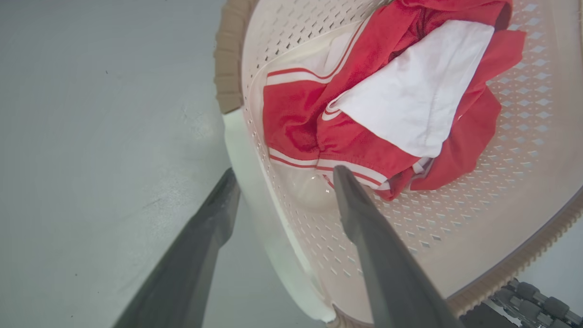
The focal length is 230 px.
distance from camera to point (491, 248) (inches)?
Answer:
7.3 in
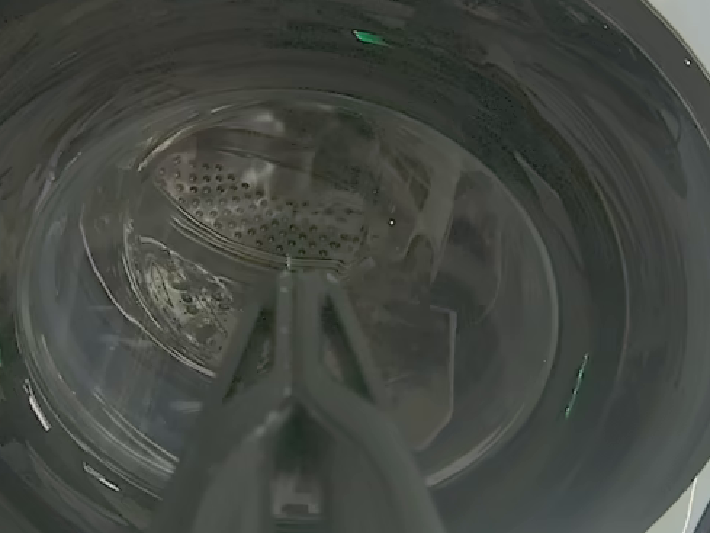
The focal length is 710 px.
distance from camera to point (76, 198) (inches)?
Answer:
14.7 in
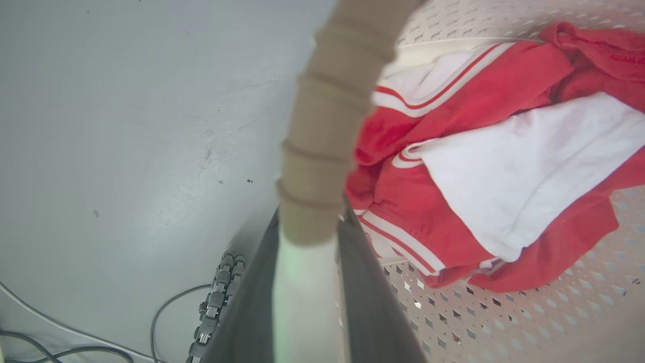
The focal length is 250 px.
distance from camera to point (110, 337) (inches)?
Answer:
20.0 in
